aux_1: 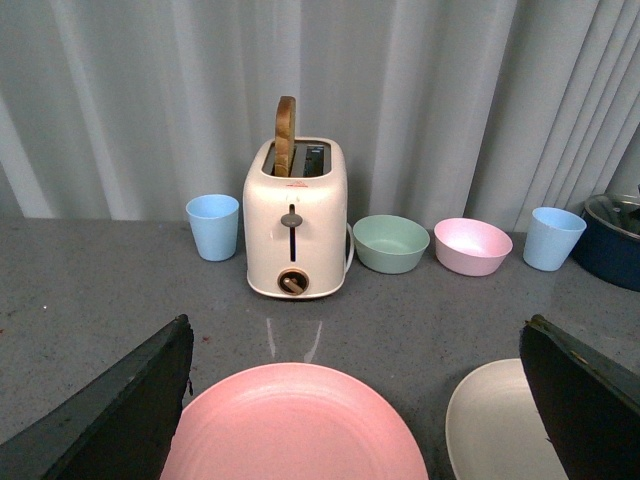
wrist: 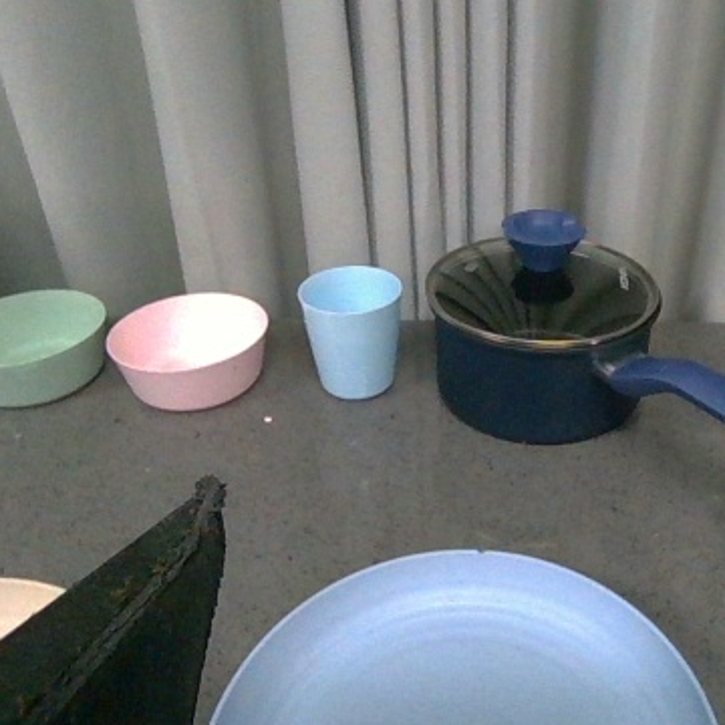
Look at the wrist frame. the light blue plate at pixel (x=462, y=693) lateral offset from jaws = 0.02 metres left
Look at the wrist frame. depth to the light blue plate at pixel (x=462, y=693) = 0.39 metres
